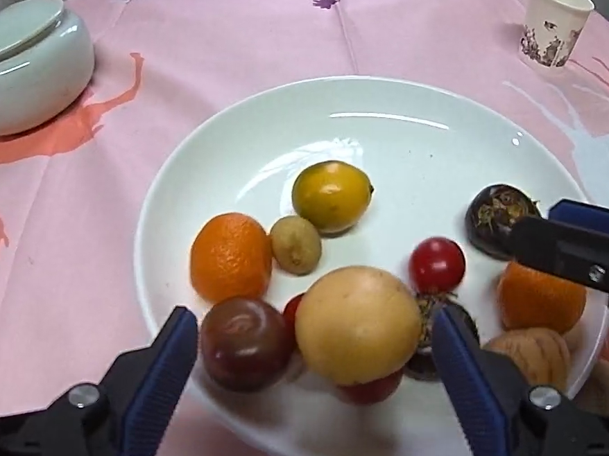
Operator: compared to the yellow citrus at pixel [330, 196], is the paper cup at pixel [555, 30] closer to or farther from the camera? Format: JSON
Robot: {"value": "farther"}
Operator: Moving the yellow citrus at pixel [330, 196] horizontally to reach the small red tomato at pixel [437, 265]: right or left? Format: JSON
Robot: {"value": "right"}
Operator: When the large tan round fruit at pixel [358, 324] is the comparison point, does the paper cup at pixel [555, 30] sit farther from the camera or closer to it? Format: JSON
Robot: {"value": "farther"}
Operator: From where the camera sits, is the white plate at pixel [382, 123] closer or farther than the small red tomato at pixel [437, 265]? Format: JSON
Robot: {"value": "farther"}
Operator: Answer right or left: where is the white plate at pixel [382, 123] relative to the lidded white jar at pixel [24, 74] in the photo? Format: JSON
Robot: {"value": "right"}
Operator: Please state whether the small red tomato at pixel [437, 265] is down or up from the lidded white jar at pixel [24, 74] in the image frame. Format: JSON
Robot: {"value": "down"}
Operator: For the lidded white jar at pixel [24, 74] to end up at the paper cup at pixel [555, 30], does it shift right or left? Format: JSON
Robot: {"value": "right"}
